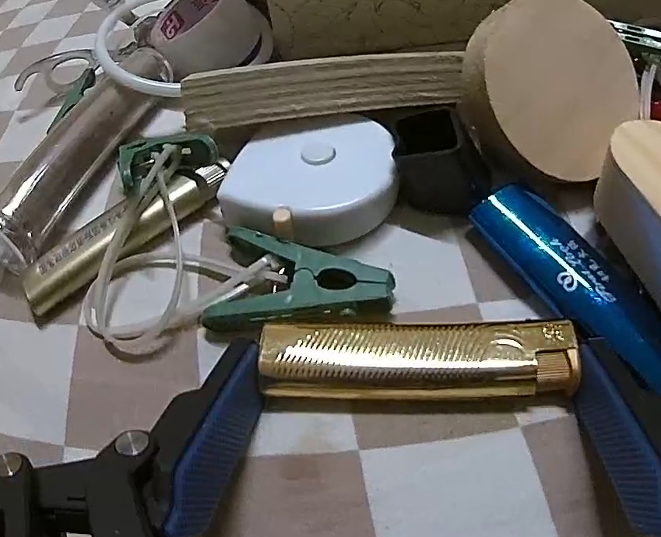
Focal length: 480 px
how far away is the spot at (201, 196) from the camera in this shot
14.9 cm
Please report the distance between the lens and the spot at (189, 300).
13.5 cm
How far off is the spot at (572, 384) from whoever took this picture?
10.0 cm
